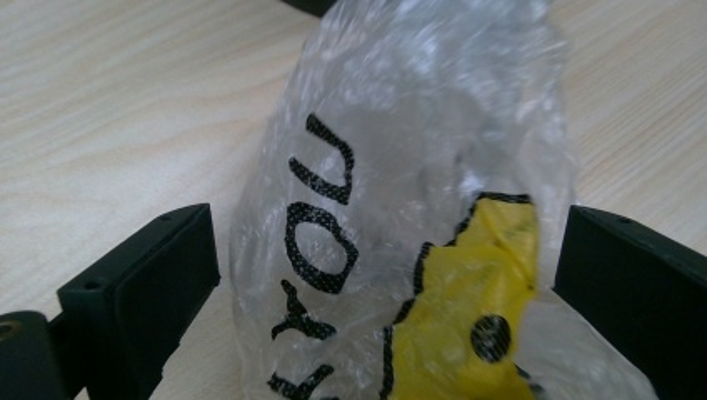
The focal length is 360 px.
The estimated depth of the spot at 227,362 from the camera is 122 millimeters.
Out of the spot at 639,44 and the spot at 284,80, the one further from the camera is the spot at 639,44.
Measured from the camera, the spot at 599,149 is 159 millimeters away.
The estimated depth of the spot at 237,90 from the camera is 152 millimeters.
